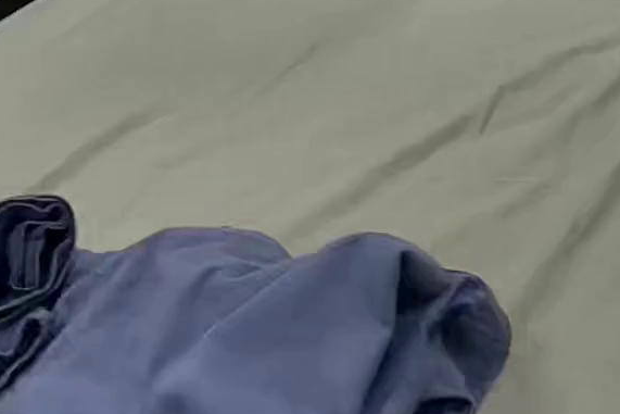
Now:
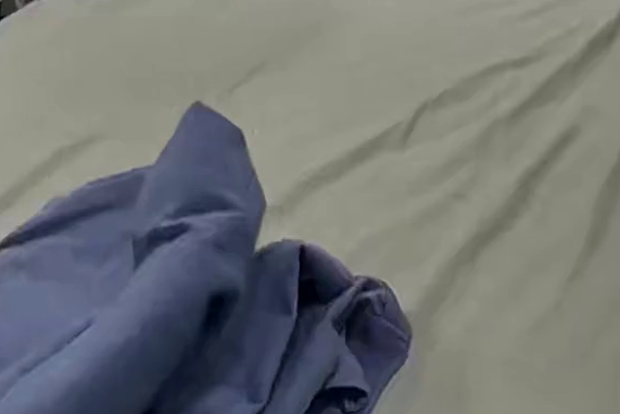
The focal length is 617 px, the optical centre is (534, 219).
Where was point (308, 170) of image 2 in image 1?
[382, 156]
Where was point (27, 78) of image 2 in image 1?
[73, 54]
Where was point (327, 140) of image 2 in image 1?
[400, 123]
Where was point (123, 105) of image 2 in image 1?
[176, 82]
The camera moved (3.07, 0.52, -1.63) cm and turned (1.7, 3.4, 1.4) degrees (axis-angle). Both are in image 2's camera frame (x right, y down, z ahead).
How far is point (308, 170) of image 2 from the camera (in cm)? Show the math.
In image 1: (382, 156)
Lens distortion: too large to triangulate
Depth by eye ~ 38.0 cm
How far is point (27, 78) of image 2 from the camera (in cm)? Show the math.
In image 1: (73, 54)
Lens distortion: too large to triangulate
Depth by eye ~ 62.4 cm
